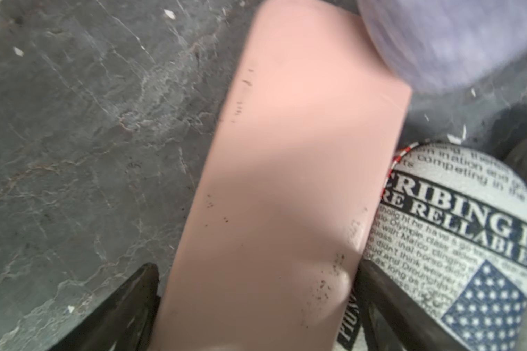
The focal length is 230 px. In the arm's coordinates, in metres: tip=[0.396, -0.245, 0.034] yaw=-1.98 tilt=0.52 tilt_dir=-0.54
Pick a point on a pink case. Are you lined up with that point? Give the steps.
Pink case: pixel (286, 165)
Where the gripper would land: (257, 279)
Gap right in the picture ≈ 0.010 m
Gap up in the picture ≈ 0.044 m
Picture right, in the arm's axes = (cos(yaw), sin(yaw)) = (cos(-1.98), sin(-1.98)) = (-0.398, -0.917)
Picture up, in the arm's axes = (-sin(yaw), cos(yaw)) = (0.917, -0.398)
Move = gap right × picture right + gap up × picture up = 0.010 × (-0.398, -0.917) + 0.044 × (0.917, -0.398) = (0.036, -0.027) m
New position = tip + move = (0.396, -0.245) + (0.036, -0.027) = (0.432, -0.272) m
Distance to move = √(0.036² + (-0.027)²) = 0.045 m
Lined up (within 0.02 m)? 0.045 ≥ 0.02, so no
